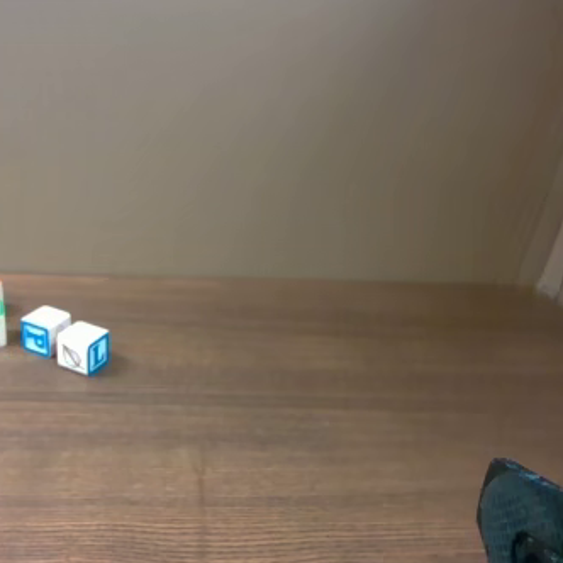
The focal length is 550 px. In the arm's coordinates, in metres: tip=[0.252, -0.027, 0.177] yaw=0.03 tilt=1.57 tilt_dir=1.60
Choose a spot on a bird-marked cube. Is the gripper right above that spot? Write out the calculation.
Bird-marked cube: at (44, 321)
Going straight down, the gripper lands: below the picture
Error right in the picture ≈ -0.131 m
Error up in the picture ≈ 0.341 m
Picture right, in the arm's axes = (cos(yaw), sin(yaw)) = (cos(0.03), sin(0.03)) = (1.000, 0.030)
Picture up, in the arm's axes = (-sin(yaw), cos(yaw)) = (-0.030, 1.000)
Move = error right × picture right + error up × picture up = -0.131 × (1.000, 0.030) + 0.341 × (-0.030, 1.000) = (-0.141, 0.337) m
Goal = tip + move = (0.252, -0.027) + (-0.141, 0.337) = (0.111, 0.310) m
Distance to move = √((-0.141)² + 0.337²) = 0.365 m
Lined up (within 0.02 m)? 0.365 ≥ 0.02, so no
